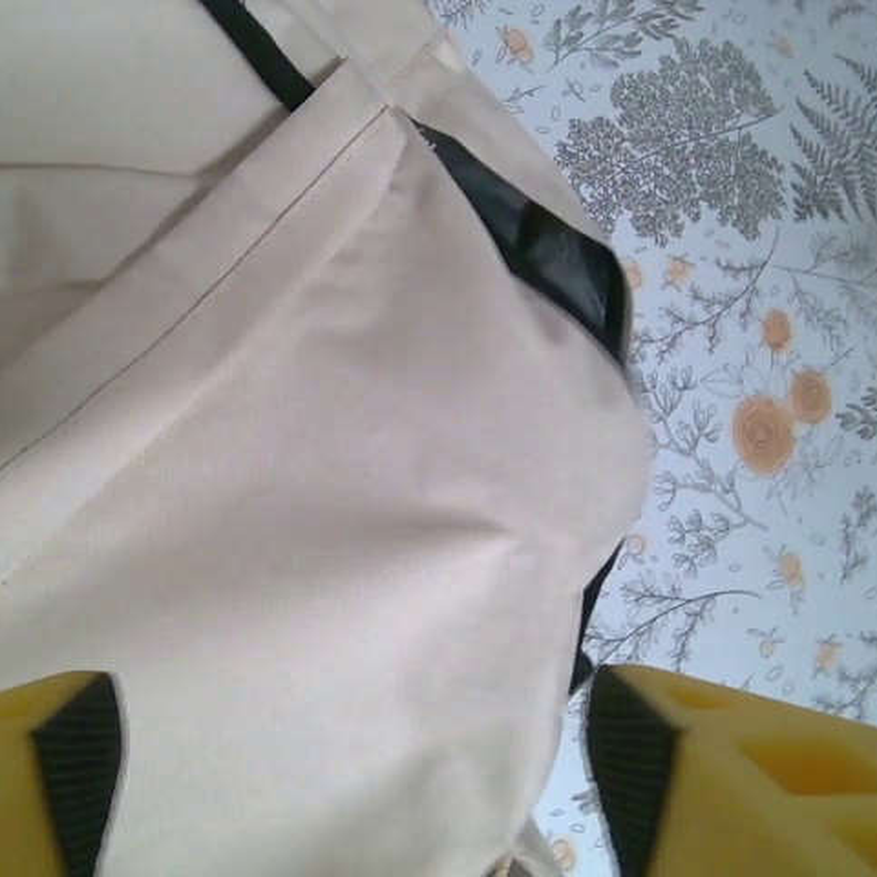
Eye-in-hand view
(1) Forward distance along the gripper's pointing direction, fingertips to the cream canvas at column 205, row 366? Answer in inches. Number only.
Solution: 5.0
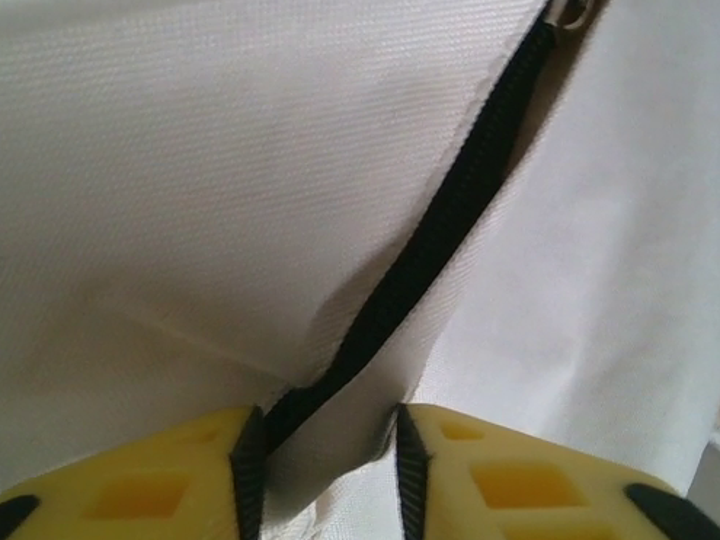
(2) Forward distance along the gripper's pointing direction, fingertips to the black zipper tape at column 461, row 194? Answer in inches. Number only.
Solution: 1.7
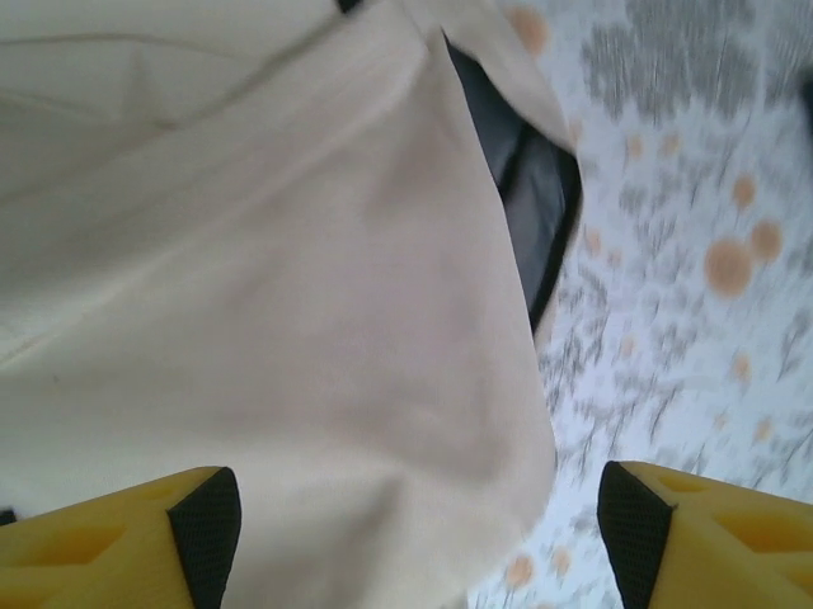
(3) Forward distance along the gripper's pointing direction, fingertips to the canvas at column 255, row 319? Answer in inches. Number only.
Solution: 4.1
